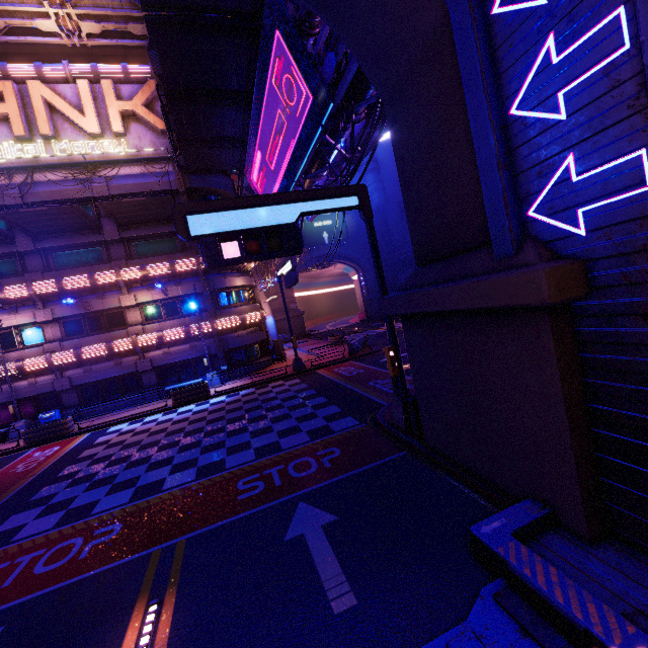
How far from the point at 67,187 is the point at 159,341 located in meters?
12.0

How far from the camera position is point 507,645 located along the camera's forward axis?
364cm

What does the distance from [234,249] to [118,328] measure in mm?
19416

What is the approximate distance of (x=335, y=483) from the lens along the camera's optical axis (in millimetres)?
7828

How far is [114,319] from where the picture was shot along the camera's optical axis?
23.2 m

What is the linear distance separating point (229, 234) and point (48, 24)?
77.1ft

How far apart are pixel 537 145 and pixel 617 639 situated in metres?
5.66

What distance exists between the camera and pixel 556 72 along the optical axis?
400cm

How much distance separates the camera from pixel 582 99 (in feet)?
12.5

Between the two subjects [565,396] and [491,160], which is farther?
[491,160]

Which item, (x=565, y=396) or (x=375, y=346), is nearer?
(x=565, y=396)

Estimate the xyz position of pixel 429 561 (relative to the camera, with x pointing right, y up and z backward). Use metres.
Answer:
(1.65, -3.71, -5.07)

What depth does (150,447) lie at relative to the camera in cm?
1359

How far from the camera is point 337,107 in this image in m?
12.1

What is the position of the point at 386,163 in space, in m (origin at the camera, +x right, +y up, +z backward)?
(9.86, 25.40, -51.28)

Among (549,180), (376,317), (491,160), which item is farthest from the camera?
(376,317)

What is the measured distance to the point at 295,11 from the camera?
12305mm

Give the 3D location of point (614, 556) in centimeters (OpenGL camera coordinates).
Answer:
(384, -308, -429)

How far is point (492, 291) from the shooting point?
4.82 metres

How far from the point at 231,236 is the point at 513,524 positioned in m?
8.00

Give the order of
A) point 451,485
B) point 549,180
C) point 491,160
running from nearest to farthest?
point 549,180
point 491,160
point 451,485

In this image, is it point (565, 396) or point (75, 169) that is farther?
point (75, 169)

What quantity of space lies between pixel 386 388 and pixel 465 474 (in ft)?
26.0
